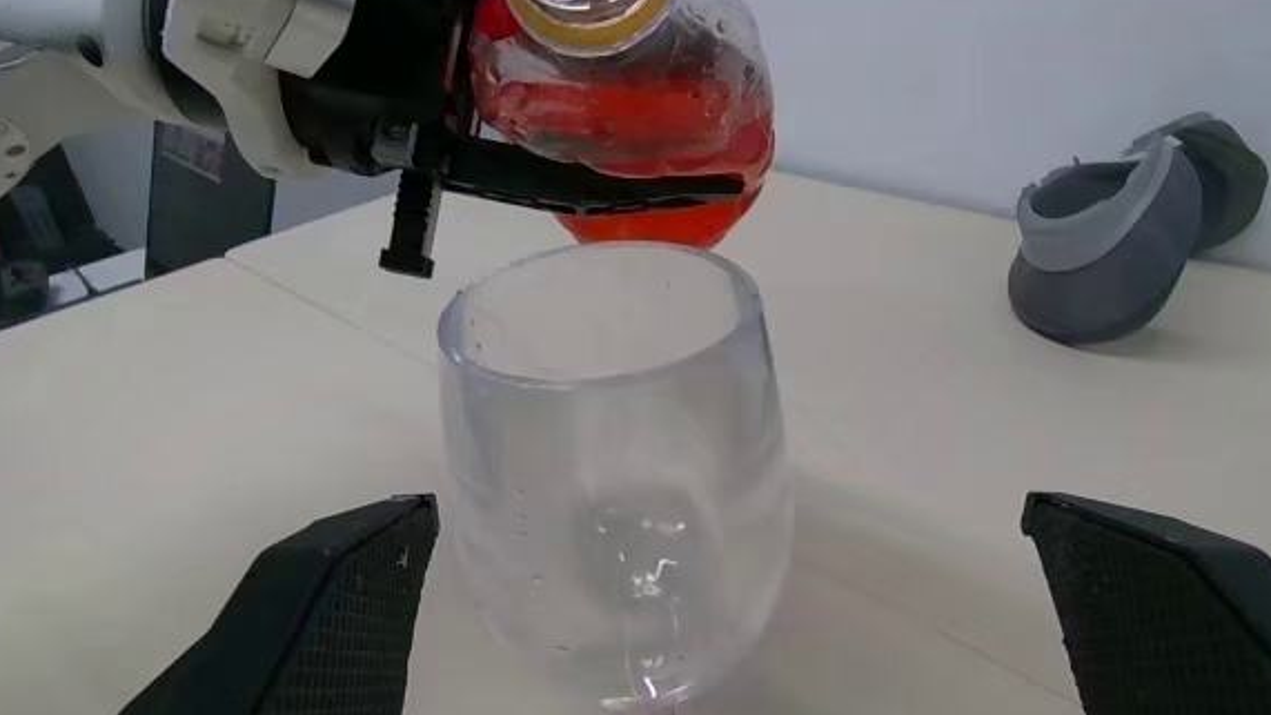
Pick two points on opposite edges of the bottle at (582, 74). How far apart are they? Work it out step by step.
Actual size ~ 6.9 cm
Endpoints: (473, 74), (766, 74)
Apparent size = 766 - 473 = 293 px
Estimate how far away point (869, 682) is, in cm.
29.1
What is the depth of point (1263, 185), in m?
0.487
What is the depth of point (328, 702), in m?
0.072
